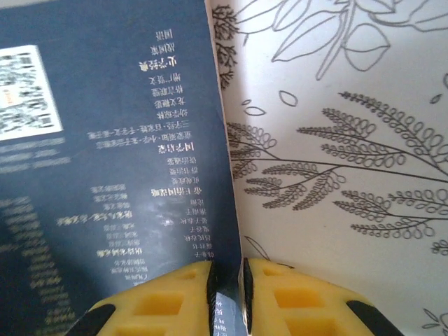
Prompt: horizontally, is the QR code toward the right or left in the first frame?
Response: Left

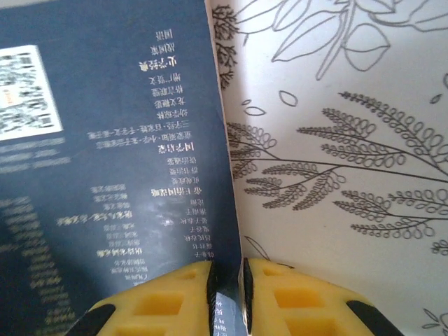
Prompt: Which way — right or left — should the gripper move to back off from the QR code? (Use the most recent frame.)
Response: Right

